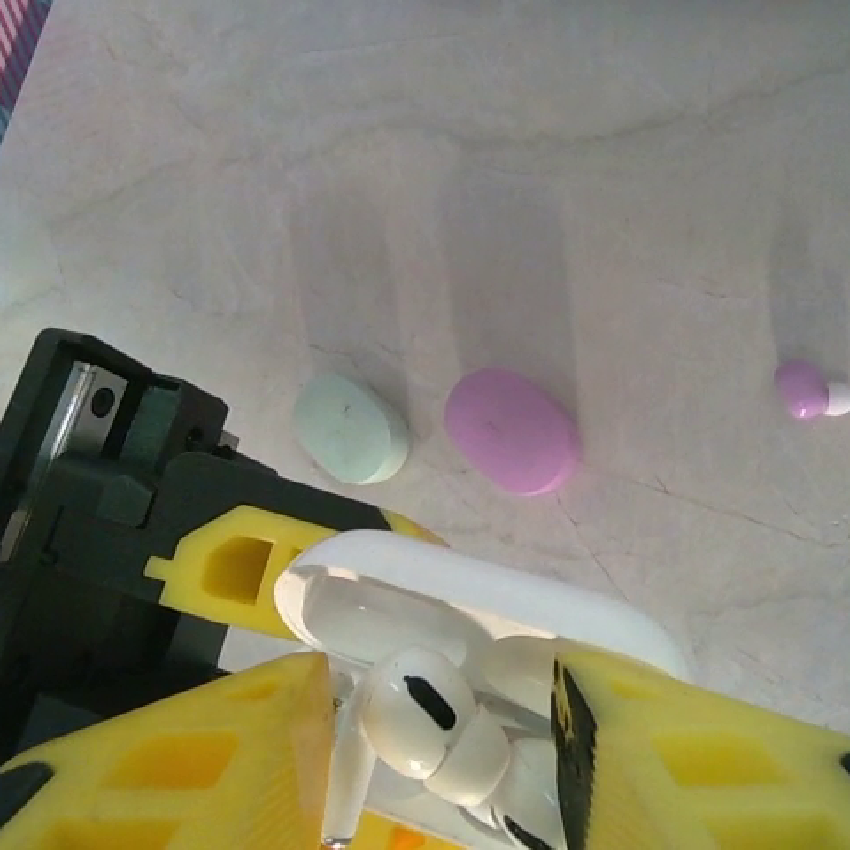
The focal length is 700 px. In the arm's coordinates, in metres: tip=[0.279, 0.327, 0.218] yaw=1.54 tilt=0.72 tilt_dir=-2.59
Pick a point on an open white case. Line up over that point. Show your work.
Open white case: pixel (484, 601)
Going straight down, the gripper lands at: (483, 667)
Offset right in the image ≈ 0.002 m
Offset up in the image ≈ 0.010 m
Image right, in the arm's axes = (cos(yaw), sin(yaw)) = (cos(1.54), sin(1.54)) = (0.031, 1.000)
Image up, in the arm's axes = (-sin(yaw), cos(yaw)) = (-1.000, 0.031)
Move = offset right × image right + offset up × image up = 0.002 × (0.031, 1.000) + 0.010 × (-1.000, 0.031) = (-0.010, 0.002) m
New position = tip + move = (0.279, 0.327) + (-0.010, 0.002) = (0.269, 0.329) m
Distance to move = √((-0.010)² + 0.002²) = 0.010 m
Lined up already (within 0.02 m)? 0.010 < 0.02, so yes
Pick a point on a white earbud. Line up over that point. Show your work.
White earbud: pixel (422, 712)
Going straight down, the gripper lands at: (483, 667)
Offset right in the image ≈ -0.006 m
Offset up in the image ≈ -0.005 m
Image right, in the arm's axes = (cos(yaw), sin(yaw)) = (cos(1.54), sin(1.54)) = (0.031, 1.000)
Image up, in the arm's axes = (-sin(yaw), cos(yaw)) = (-1.000, 0.031)
Move = offset right × image right + offset up × image up = -0.006 × (0.031, 1.000) + (-0.005) × (-1.000, 0.031) = (0.005, -0.006) m
New position = tip + move = (0.279, 0.327) + (0.005, -0.006) = (0.284, 0.321) m
Distance to move = √(0.005² + (-0.006)²) = 0.008 m
Lined up already (within 0.02 m)? 0.008 < 0.02, so yes
